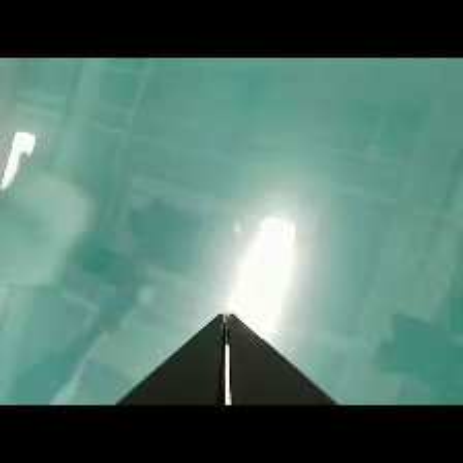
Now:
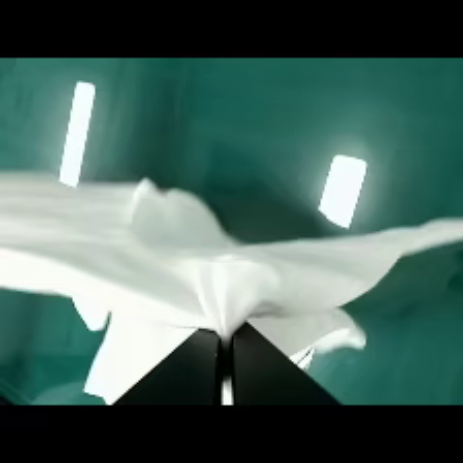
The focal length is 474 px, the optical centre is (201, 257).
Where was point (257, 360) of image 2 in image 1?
on the gripper
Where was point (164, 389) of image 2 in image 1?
on the gripper
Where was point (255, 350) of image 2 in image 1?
on the gripper
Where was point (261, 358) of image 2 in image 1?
on the gripper
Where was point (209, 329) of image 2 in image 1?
on the gripper
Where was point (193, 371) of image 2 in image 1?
on the gripper
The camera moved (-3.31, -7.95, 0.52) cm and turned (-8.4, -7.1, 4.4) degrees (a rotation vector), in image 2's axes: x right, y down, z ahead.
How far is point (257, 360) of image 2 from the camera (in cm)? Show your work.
Same point in image 1: it moves with the camera, so can't triangulate
Depth: about 12.5 cm
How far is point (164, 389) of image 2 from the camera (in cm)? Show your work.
Same point in image 1: it moves with the camera, so can't triangulate
Depth: about 10.9 cm
